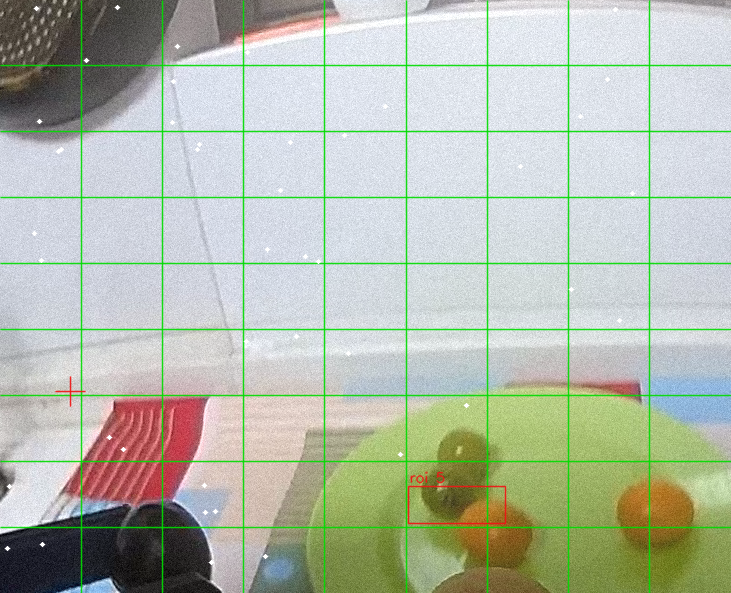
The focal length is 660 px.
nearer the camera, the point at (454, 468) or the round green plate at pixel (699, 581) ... the round green plate at pixel (699, 581)
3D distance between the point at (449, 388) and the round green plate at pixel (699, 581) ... 20.7 cm
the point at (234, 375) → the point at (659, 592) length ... 31.4 cm
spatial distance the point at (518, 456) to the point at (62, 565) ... 27.0 cm
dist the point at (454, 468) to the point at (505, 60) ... 22.6 cm
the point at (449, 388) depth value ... 41.6 cm
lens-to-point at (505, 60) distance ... 35.2 cm
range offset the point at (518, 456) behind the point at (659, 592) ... 10.9 cm
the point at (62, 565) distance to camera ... 14.4 cm
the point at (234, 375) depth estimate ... 45.8 cm
